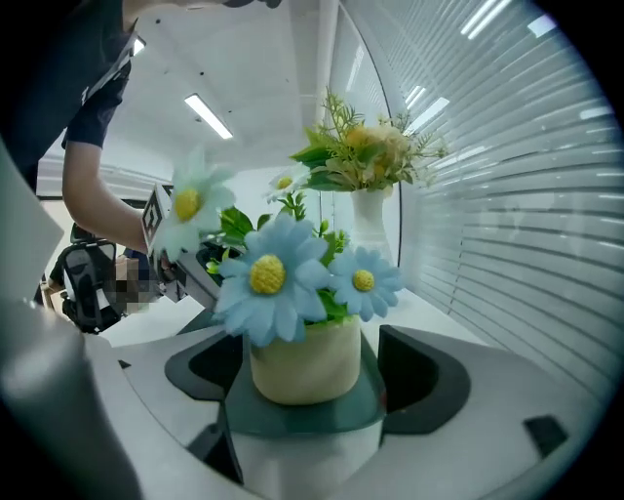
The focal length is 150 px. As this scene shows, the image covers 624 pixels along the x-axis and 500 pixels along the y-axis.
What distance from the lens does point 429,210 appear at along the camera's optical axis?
0.870 feet

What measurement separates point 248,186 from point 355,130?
3.348m

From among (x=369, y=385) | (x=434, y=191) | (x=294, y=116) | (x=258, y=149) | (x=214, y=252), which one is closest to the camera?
(x=369, y=385)

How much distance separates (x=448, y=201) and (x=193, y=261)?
401mm

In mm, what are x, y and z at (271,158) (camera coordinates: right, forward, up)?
(-905, 2853, 2014)

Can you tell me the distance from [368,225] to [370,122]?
0.542 meters

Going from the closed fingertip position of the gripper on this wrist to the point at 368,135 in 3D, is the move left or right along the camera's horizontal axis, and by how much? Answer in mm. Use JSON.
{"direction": "right", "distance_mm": 73}

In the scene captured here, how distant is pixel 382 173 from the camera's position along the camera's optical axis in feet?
0.537

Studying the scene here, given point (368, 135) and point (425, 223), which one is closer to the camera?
point (368, 135)

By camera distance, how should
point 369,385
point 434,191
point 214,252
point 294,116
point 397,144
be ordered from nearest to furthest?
point 369,385
point 397,144
point 214,252
point 434,191
point 294,116

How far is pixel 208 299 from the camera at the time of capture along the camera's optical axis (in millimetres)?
116

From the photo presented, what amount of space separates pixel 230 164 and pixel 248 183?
677 mm

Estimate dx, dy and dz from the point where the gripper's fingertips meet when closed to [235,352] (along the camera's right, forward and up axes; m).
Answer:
(-0.035, -0.041, -0.001)

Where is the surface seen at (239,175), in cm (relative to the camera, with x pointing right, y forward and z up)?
(-162.4, 286.0, 167.7)

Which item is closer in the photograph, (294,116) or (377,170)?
(377,170)

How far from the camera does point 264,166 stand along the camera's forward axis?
2865mm

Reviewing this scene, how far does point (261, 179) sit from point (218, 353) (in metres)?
3.420

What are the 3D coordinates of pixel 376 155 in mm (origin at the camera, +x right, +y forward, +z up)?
(72, 144, 109)

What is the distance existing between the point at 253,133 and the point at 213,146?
40.44 inches

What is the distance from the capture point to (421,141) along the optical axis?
6.83 inches

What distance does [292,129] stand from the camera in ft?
8.828

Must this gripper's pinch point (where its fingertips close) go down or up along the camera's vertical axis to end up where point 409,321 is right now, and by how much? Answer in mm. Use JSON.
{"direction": "down", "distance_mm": 56}

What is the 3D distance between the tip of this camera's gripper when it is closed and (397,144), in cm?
21.4

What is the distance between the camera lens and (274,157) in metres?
2.853

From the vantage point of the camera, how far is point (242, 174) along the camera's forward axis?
9.385 feet

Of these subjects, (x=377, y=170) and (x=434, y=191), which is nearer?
(x=377, y=170)

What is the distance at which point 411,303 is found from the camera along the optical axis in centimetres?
24.9
